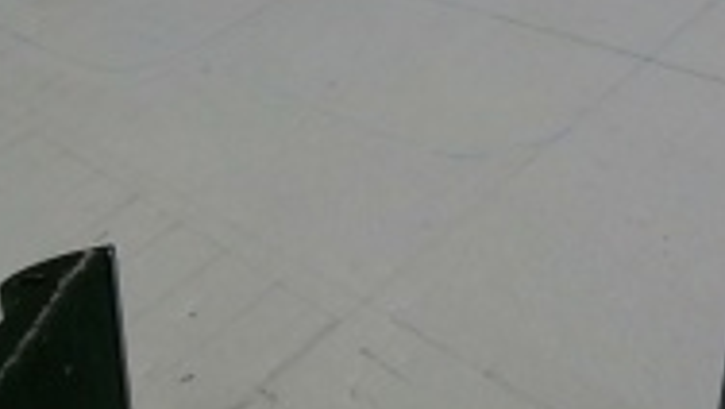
Assess if the point at (349,32) is at a larger distance from the camera than the point at (36,179). Yes
Work out how far the point at (642,79) is from the camera's viewpoint. Estimated at 24.7 cm.
How far does the point at (653,179) lie from the point of view of this shot? Estimated at 21.1 cm.
Distance from the point at (711,32) to the point at (653,179)? Estimated: 7.6 cm.
I want to know how far the point at (707,326) is from the camera. Looks like 17.3 cm.
depth from camera for the point at (711,32) I'd say 26.2 cm.
